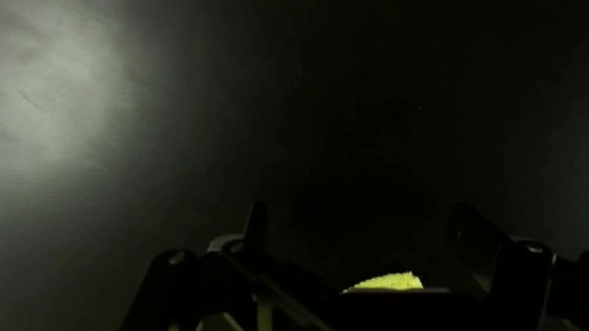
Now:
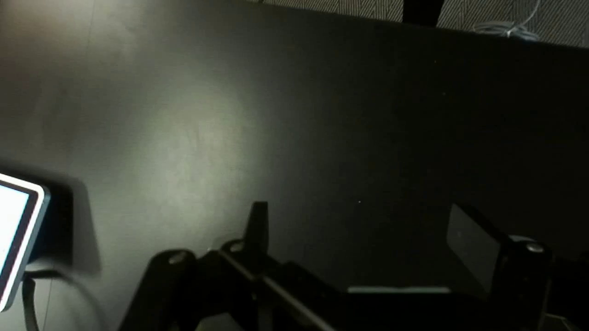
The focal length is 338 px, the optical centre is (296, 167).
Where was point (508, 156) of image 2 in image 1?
[365, 77]
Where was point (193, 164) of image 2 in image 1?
out of view
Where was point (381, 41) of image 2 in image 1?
out of view
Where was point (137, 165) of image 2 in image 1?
out of view
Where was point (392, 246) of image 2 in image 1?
[130, 248]
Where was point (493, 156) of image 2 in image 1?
[337, 73]
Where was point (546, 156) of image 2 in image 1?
[435, 84]
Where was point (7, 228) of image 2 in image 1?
out of view
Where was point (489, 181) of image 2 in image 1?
[325, 128]
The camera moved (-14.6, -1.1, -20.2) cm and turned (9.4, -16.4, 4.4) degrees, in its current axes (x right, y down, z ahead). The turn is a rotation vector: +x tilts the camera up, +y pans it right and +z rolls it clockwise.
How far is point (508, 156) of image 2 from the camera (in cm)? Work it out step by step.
Same point in image 1: (365, 77)
Lens distortion: small
Without the rotation = (365, 77) rotated by (-9.4, 16.4, -4.4) degrees = (465, 119)
Shift in x = 465 - 508 = -43 px
Pixels from centre = 465 - 296 = 169 px
Depth = (focal length · move right - pixels from centre · move ahead) / shift = (338 · (-14.6) - 169 · (-20.2)) / (-43) = (-4934.8 - (-3413.8)) / (-43) = -1521 / (-43) = 35.4 cm
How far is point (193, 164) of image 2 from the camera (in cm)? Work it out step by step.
Same point in image 1: out of view, so can't triangulate
Depth by eye ≈ 47.7 cm
